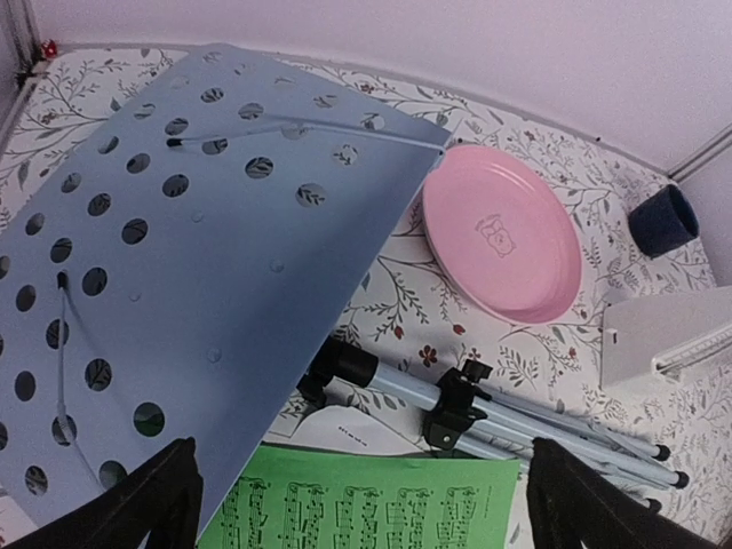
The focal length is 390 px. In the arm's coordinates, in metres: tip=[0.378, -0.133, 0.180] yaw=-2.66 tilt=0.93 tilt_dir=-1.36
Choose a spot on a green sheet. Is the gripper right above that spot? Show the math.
Green sheet: pixel (295, 498)
Where the gripper would land: (279, 448)
Error right in the picture: about 0.012 m
Error up in the picture: about -0.035 m
Picture right, in the arm's axes = (cos(yaw), sin(yaw)) = (cos(-2.66), sin(-2.66)) = (-0.886, -0.463)
Picture up, in the arm's axes = (-sin(yaw), cos(yaw)) = (0.463, -0.886)
Move = error right * picture right + error up * picture up = 0.012 * (-0.886, -0.463) + (-0.035) * (0.463, -0.886) = (-0.027, 0.025) m
Target = tip + move = (0.378, -0.133) + (-0.027, 0.025) = (0.351, -0.108) m
Distance to move = sqrt((-0.027)^2 + 0.025^2) = 0.037 m
Lined up (within 0.02 m)? 0.037 >= 0.02, so no
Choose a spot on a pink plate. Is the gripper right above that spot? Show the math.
Pink plate: pixel (501, 235)
Where the gripper would land: (279, 448)
Error right in the picture: about 0.206 m
Error up in the picture: about 0.199 m
Picture right, in the arm's axes = (cos(yaw), sin(yaw)) = (cos(-2.66), sin(-2.66)) = (-0.886, -0.463)
Picture up, in the arm's axes = (-sin(yaw), cos(yaw)) = (0.463, -0.886)
Move = error right * picture right + error up * picture up = 0.206 * (-0.886, -0.463) + 0.199 * (0.463, -0.886) = (-0.090, -0.272) m
Target = tip + move = (0.378, -0.133) + (-0.090, -0.272) = (0.288, -0.405) m
Distance to move = sqrt((-0.090)^2 + (-0.272)^2) = 0.287 m
Lined up (within 0.02 m)? 0.287 >= 0.02, so no
